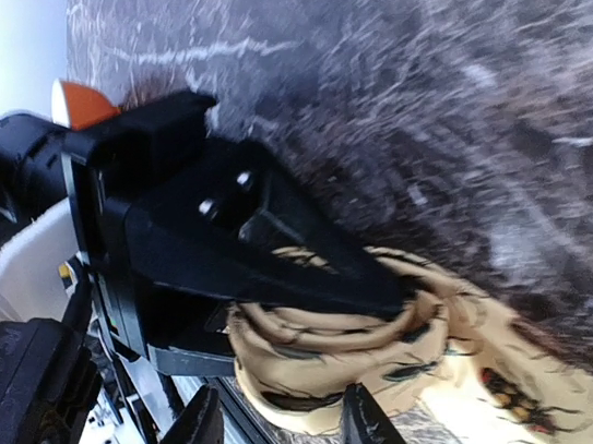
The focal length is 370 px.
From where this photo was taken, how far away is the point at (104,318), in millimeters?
It's 124 millimeters away.
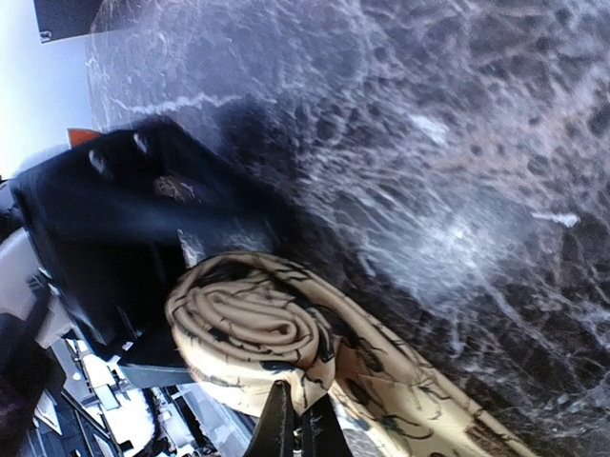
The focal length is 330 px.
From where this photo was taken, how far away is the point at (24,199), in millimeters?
It's 89 millimeters away.
